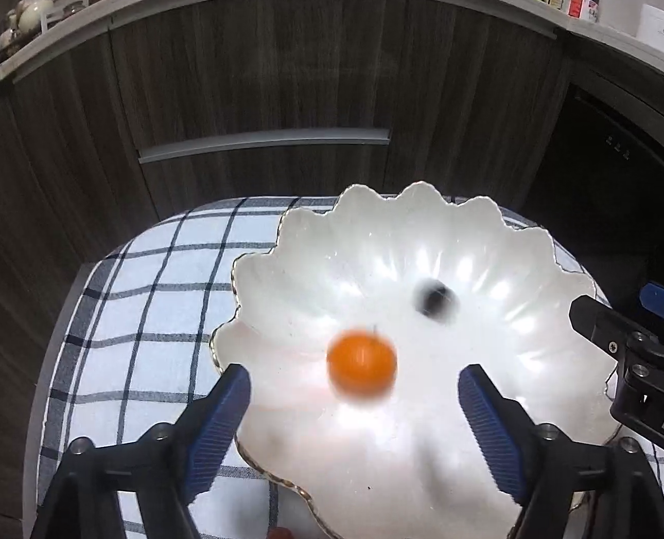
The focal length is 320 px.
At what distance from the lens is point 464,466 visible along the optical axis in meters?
0.166

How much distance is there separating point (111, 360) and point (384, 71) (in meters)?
0.631

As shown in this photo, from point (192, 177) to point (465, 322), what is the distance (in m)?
0.664

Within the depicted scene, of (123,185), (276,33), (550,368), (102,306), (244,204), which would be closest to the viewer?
(550,368)

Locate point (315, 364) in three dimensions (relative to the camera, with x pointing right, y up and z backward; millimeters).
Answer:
(-13, -69, -221)

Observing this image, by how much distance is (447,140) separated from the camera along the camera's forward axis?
64.8cm

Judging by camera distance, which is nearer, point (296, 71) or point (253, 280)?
point (253, 280)

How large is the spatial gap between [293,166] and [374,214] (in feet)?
1.528

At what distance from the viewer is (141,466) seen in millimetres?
55

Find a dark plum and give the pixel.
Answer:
[435, 299]

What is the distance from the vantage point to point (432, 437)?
0.183m

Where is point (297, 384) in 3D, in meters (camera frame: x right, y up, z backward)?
(-0.024, -0.078, -0.205)

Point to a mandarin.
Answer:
(361, 360)

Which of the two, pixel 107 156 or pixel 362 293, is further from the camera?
pixel 107 156

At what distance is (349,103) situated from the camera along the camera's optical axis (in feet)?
1.908

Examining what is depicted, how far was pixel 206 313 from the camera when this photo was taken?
10.02 inches

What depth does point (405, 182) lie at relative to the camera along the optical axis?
0.735m

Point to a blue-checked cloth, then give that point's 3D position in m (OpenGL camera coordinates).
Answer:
[152,305], at (-0.166, -0.031, -0.257)

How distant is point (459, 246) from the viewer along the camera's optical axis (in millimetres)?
273

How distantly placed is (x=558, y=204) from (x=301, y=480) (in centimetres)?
76.7
